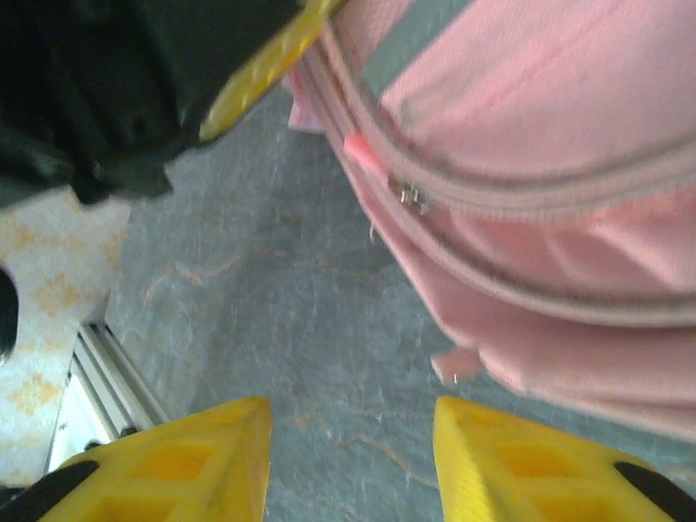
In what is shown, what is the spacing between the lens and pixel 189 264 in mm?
384

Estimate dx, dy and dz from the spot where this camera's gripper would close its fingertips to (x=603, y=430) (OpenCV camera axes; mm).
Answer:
(93, 29, 63)

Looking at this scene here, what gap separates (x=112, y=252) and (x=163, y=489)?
590 millimetres

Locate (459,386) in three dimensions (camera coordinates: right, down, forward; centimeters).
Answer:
(5.0, 6.0, 19.7)

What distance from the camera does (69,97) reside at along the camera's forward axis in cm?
8.6

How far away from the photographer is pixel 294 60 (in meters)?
0.114

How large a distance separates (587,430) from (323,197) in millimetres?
188

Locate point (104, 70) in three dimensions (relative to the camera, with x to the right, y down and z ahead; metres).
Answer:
(-0.051, -0.039, 0.087)

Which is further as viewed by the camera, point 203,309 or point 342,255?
point 203,309

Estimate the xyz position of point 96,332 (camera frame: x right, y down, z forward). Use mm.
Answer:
(-336, 98, 554)

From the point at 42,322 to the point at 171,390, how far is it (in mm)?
280

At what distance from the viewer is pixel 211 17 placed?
0.280 feet

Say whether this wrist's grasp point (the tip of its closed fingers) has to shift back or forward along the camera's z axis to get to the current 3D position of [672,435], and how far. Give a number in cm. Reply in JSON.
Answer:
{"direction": "forward", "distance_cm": 4.7}

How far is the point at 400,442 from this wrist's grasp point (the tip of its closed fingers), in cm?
13.7

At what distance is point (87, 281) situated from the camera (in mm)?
557

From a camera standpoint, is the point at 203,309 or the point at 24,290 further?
the point at 24,290

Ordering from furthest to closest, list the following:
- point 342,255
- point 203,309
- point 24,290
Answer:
point 24,290 > point 203,309 > point 342,255

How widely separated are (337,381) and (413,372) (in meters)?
0.054

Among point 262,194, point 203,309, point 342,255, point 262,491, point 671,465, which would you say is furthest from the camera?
point 203,309

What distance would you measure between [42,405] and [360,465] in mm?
547

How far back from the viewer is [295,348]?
277 millimetres

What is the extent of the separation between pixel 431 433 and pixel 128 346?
1.246 ft

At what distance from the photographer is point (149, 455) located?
0.069m

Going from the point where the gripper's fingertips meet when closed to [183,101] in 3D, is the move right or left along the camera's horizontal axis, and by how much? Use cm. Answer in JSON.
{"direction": "left", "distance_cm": 3.6}

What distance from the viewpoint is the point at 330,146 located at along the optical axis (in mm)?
273

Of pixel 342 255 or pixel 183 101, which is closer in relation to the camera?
pixel 183 101

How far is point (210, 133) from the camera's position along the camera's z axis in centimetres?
10.4
